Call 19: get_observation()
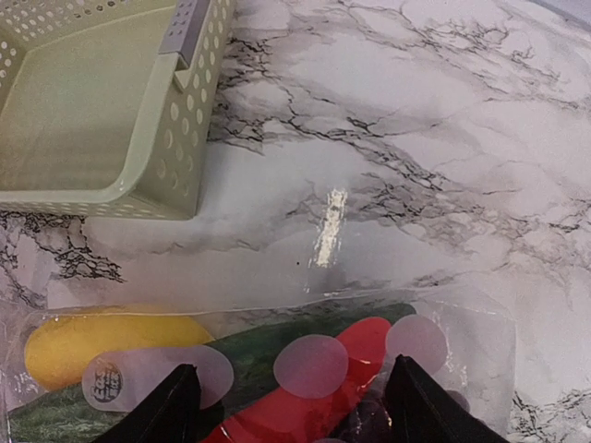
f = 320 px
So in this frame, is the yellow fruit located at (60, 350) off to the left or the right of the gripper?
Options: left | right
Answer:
left
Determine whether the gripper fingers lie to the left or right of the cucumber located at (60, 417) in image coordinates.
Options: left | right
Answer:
right
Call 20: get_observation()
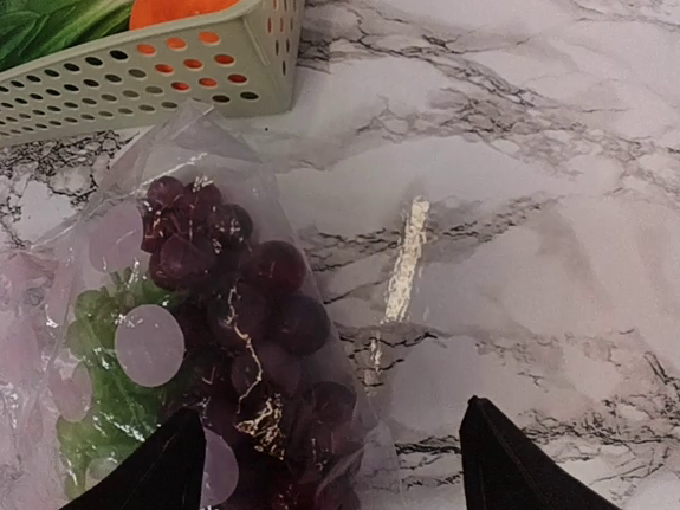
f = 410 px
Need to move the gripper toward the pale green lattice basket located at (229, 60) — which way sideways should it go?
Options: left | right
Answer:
left
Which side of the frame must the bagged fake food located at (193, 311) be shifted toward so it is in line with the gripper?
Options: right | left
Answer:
right
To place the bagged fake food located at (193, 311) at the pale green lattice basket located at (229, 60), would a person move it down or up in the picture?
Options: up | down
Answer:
up
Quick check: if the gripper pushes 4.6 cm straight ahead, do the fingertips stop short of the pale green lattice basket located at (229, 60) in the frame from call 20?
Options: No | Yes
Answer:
Yes
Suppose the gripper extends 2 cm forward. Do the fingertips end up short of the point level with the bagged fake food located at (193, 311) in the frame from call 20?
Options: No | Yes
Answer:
Yes
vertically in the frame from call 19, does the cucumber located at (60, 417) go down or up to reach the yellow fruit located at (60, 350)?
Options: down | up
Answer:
up
